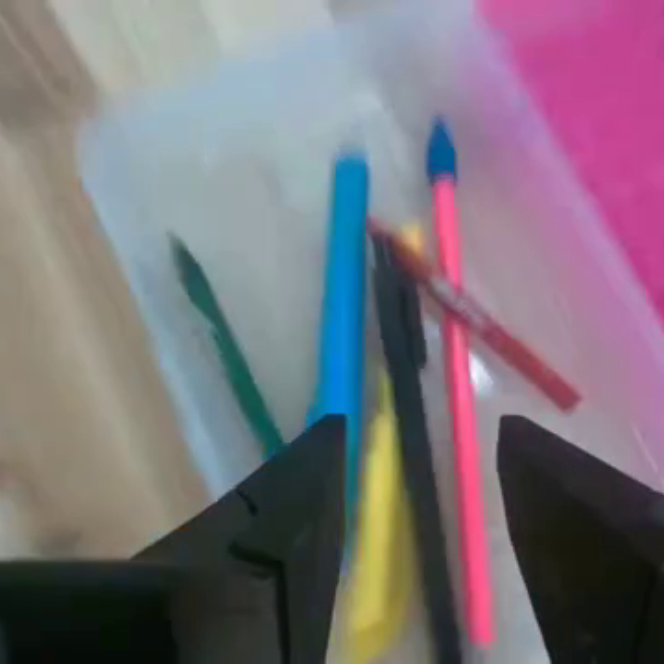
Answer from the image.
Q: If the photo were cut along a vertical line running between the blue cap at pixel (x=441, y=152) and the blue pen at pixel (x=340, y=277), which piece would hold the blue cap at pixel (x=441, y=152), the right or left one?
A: right
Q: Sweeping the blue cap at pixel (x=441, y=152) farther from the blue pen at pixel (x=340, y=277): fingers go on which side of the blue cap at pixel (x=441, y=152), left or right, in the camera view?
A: left
